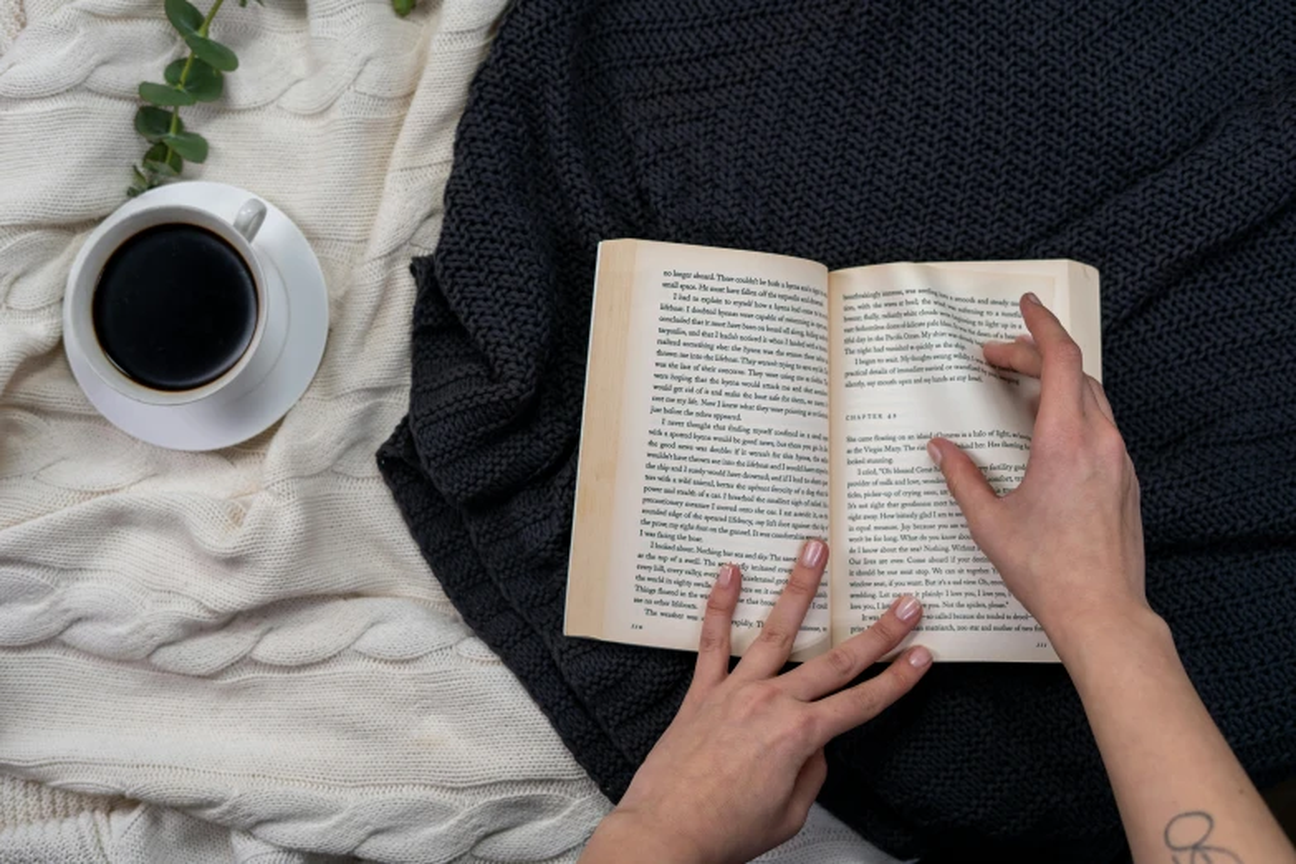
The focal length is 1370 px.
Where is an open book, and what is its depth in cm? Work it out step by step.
Pixel: (803, 439)
Opposite edges: (580, 479), (1096, 374)
Apparent size = √((1096 - 580)² + (479 - 374)²) = 527 px
True size ≈ 25.7 cm
Depth = focal length · true size / apparent size = 1370 · 25.7 / 527 = 66.8 cm
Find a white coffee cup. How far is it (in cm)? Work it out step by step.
Pixel: (222, 229)
Opposite edges: (68, 285), (287, 312)
Apparent size = √((287 - 68)² + (312 - 285)²) = 221 px
True size ≈ 10.0 cm
Depth = focal length · true size / apparent size = 1370 · 10.0 / 221 = 62.0 cm
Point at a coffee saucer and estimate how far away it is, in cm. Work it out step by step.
Pixel: (277, 381)
Opposite edges: (177, 447), (287, 219)
Apparent size = √((287 - 177)² + (447 - 219)²) = 253 px
True size ≈ 12.4 cm
Depth = focal length · true size / apparent size = 1370 · 12.4 / 253 = 67.1 cm
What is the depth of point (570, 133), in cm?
69.3
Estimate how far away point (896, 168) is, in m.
0.699
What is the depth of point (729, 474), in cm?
66.3
